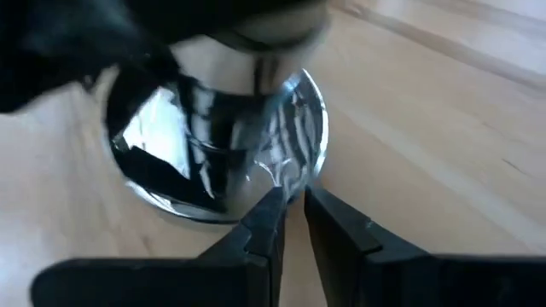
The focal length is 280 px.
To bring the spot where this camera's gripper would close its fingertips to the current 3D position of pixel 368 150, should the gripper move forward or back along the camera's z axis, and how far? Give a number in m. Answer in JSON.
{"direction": "forward", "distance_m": 0.025}

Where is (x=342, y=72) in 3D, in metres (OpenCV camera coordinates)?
(0.042, -0.051, 0.172)

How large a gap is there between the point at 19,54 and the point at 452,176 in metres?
0.147

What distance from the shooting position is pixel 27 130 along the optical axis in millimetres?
228

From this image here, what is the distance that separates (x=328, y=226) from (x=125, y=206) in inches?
4.80

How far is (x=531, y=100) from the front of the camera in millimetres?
127

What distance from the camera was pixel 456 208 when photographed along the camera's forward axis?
0.108 meters

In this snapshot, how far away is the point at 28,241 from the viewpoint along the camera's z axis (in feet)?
0.512

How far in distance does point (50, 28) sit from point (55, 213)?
14.3 centimetres

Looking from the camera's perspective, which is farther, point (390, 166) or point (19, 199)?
point (19, 199)

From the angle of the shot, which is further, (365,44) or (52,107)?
(52,107)

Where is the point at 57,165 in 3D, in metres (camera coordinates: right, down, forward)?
(-0.150, 0.008, 0.191)

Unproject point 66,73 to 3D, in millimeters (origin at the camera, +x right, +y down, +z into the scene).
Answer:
(-54, -21, 71)

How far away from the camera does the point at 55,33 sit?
64 mm

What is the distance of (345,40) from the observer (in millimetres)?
189

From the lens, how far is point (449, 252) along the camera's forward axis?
0.336 ft

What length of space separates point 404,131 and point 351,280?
92mm

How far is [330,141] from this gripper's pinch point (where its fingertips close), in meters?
0.046

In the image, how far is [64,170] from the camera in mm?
186

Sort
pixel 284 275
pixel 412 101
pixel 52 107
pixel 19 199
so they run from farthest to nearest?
pixel 52 107
pixel 19 199
pixel 412 101
pixel 284 275

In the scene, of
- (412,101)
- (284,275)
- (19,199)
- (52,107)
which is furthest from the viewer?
(52,107)

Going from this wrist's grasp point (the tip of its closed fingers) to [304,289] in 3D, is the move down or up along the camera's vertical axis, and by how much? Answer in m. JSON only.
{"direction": "down", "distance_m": 0.032}

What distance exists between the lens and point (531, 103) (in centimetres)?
12.6

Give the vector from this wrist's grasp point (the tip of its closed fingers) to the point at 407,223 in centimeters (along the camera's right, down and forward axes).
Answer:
(4.2, 0.9, 0.1)

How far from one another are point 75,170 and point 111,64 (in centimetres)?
14.5

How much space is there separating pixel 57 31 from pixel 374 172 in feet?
0.394
